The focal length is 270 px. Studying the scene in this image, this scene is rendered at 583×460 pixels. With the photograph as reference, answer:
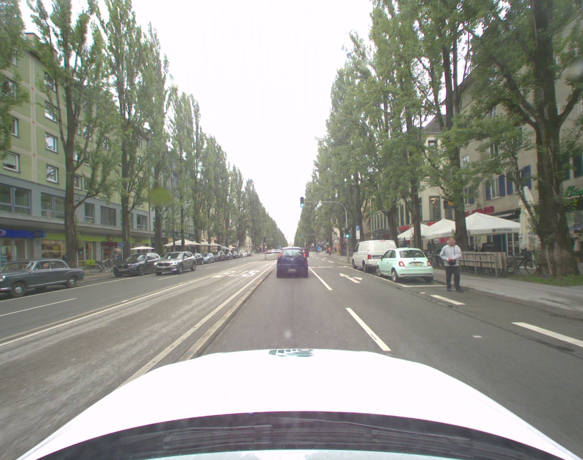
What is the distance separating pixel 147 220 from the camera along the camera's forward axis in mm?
41350

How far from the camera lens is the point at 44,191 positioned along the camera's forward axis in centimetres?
2439

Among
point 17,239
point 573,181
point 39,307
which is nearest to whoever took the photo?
point 39,307

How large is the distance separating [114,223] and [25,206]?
438 inches

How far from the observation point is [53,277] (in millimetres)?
12299

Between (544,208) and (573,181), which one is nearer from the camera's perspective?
(544,208)

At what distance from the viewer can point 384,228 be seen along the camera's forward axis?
162 feet

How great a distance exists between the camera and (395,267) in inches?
454

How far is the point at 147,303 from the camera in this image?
23.7ft

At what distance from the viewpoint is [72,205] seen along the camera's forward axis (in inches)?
800

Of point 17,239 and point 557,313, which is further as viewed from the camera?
point 17,239

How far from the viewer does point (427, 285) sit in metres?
10.5

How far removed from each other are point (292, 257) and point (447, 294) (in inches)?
285

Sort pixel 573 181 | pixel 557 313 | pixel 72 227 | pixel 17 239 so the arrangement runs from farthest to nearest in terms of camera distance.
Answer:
pixel 17 239, pixel 72 227, pixel 573 181, pixel 557 313

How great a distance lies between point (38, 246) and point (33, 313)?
21882 mm

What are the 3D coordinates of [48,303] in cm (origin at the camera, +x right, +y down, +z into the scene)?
(-810, 244, 881)

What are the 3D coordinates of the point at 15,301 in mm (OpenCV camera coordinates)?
(-10307, 2633, 9866)

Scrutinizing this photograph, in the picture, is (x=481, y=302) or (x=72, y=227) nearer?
(x=481, y=302)

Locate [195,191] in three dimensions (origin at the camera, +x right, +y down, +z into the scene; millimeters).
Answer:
(-17038, -6606, 48623)

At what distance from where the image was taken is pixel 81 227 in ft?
86.8

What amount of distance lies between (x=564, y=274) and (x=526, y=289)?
2.71 m

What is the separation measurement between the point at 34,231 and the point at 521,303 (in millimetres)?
31837

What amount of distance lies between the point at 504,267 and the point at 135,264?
70.3 ft
